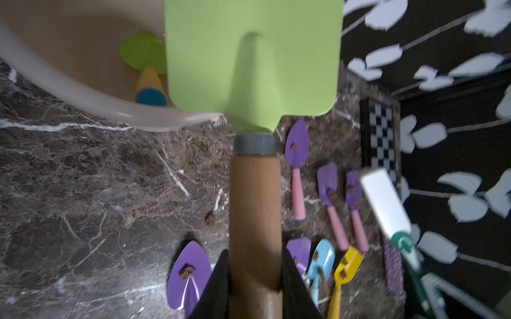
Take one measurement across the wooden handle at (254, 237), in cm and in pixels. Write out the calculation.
True span: about 2.0 cm
Opposite edges: (229, 237), (281, 237)
Span in pixels = 281 - 229 = 52 px
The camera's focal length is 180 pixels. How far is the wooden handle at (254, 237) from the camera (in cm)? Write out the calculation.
Depth = focal length * true span / span in pixels = 180 * 2.0 / 52 = 6.9 cm
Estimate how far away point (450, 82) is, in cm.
59.8
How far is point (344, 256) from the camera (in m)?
0.449
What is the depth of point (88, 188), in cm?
25.0
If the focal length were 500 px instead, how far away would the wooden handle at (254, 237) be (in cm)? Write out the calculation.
Depth = focal length * true span / span in pixels = 500 * 2.0 / 52 = 19.2 cm
